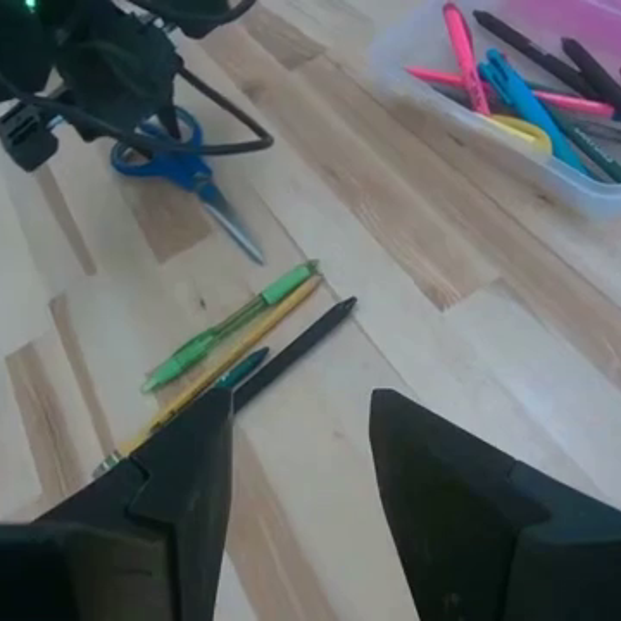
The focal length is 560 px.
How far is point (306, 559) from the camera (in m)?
0.292
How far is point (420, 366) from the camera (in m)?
0.327
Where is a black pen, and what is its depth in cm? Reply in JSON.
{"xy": [521, 43], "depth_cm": 41.5}
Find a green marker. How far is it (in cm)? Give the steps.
Pixel: (197, 347)
Edge pixels: (141, 390), (314, 261)
Apparent size = √((314 - 141)² + (390 - 261)²) = 216 px
True size ≈ 14.2 cm
Depth = focal length × true size / apparent size = 560 × 14.2 / 216 = 36.8 cm
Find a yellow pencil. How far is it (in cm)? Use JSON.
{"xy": [295, 299], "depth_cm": 36.6}
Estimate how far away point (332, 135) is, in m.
0.434
